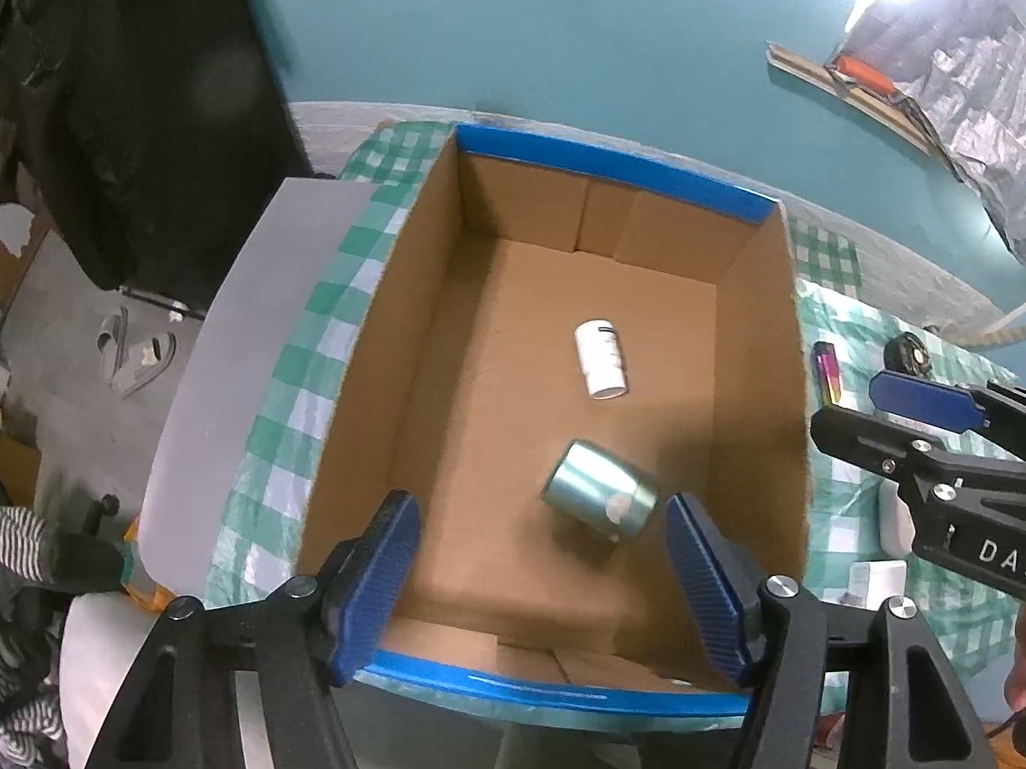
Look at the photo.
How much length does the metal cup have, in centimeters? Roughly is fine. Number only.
6
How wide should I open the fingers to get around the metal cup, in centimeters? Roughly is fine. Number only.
4
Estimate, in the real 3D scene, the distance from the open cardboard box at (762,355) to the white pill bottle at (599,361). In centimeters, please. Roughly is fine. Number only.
11
